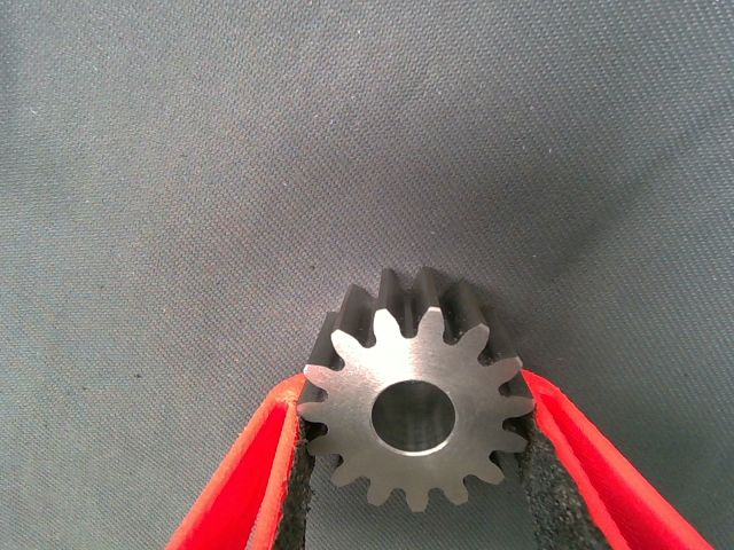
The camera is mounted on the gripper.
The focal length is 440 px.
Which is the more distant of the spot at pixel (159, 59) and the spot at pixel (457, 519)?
spot at pixel (457, 519)
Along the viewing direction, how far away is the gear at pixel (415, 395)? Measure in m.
0.091
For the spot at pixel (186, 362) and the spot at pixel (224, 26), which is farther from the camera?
spot at pixel (186, 362)
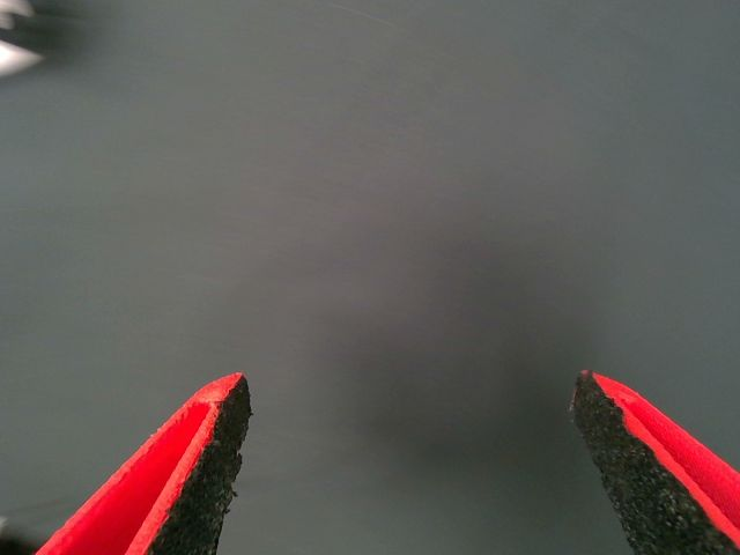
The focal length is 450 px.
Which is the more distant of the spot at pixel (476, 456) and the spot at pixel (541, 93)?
spot at pixel (476, 456)
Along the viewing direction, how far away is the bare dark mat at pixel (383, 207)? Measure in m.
0.184
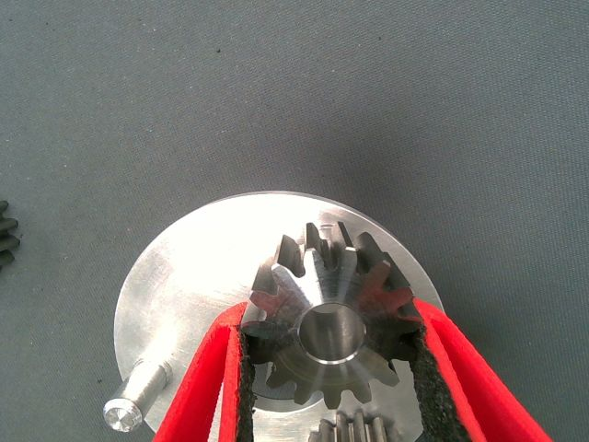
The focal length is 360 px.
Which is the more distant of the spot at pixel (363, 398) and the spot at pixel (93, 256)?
spot at pixel (93, 256)
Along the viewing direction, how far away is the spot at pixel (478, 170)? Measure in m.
0.130
